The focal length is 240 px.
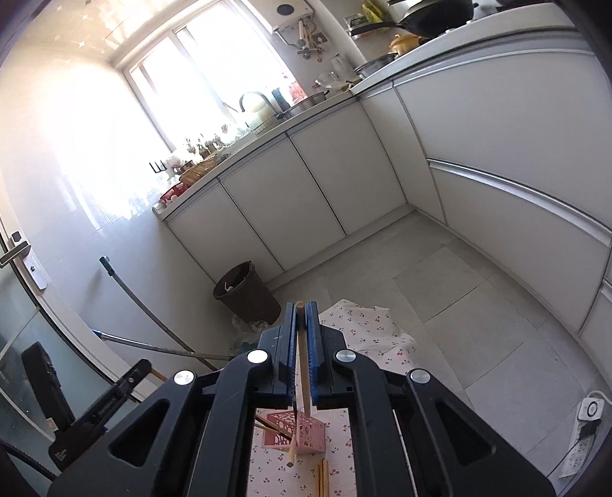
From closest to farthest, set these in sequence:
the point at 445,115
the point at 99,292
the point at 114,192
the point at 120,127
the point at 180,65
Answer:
1. the point at 445,115
2. the point at 99,292
3. the point at 114,192
4. the point at 120,127
5. the point at 180,65

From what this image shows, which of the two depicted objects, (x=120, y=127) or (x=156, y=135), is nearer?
(x=120, y=127)

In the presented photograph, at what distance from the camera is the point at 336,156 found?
3.605 feet

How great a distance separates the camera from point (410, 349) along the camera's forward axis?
0.45 m

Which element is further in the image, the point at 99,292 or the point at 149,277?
the point at 149,277

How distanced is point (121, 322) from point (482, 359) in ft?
3.79

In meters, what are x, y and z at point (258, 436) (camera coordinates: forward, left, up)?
(0.407, 0.106, -0.426)

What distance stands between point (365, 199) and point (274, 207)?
477 millimetres

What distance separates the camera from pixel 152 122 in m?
1.42

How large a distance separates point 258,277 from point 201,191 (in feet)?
1.73

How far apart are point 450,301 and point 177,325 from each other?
3.567 feet

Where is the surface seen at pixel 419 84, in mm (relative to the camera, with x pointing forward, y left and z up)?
(511, -332, 479)

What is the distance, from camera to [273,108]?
1306 millimetres

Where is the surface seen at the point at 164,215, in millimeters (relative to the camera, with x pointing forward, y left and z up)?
(1109, 759, 178)

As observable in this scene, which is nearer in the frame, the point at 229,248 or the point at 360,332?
the point at 360,332

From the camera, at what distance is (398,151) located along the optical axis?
964 mm

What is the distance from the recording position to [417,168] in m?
0.89

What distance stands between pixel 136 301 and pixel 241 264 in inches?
25.58

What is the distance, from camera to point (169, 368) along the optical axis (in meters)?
0.70

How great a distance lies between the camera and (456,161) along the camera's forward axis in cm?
59.3

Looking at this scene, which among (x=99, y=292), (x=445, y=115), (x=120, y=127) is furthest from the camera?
(x=120, y=127)

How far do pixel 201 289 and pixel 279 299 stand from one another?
0.44 metres

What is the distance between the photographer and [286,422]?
1.148ft
